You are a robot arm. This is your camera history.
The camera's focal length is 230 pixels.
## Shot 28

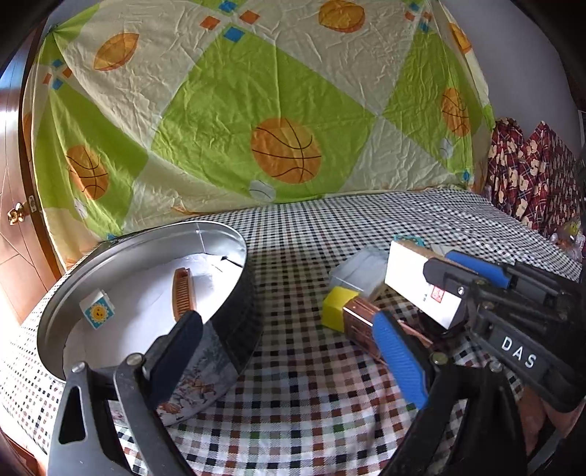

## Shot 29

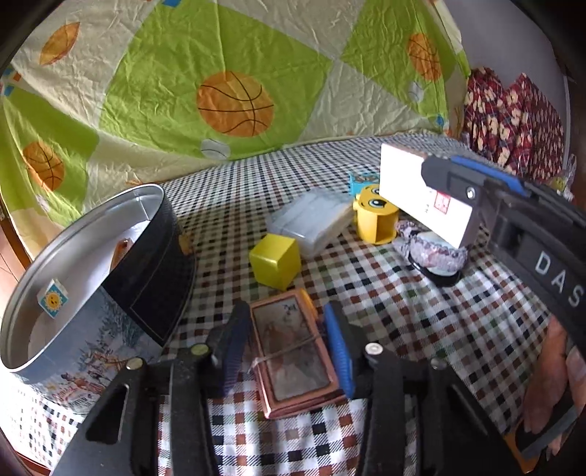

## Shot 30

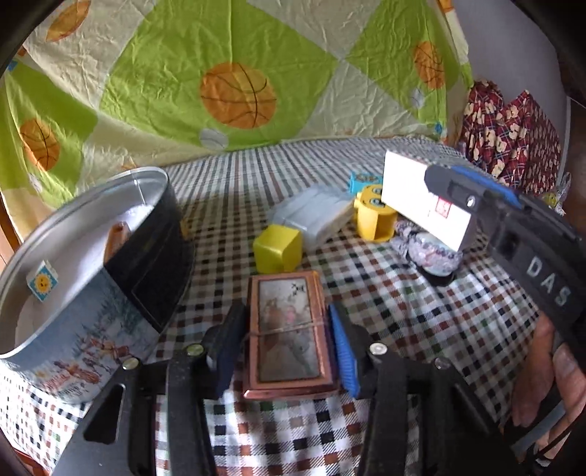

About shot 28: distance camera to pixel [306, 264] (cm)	29.5
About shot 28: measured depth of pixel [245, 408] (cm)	13.0
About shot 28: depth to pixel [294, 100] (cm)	40.7
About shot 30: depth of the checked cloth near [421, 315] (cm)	12.9
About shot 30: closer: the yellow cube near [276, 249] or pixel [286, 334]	pixel [286, 334]
